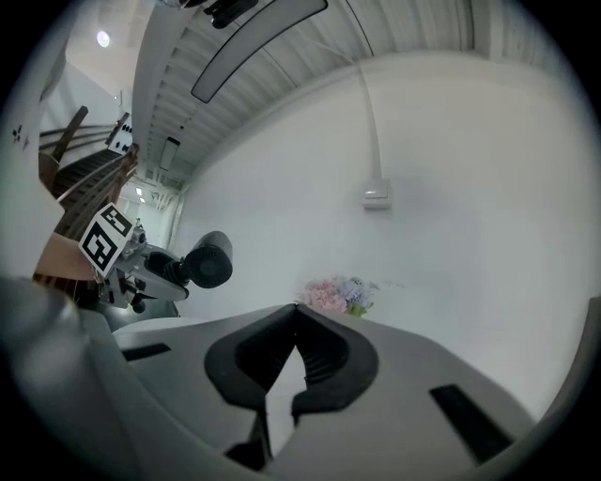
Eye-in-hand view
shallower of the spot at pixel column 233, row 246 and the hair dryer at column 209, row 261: hair dryer at column 209, row 261
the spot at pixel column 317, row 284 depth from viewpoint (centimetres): 38
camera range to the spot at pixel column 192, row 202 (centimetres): 186
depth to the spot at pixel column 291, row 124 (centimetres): 80
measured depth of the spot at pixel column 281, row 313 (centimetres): 9
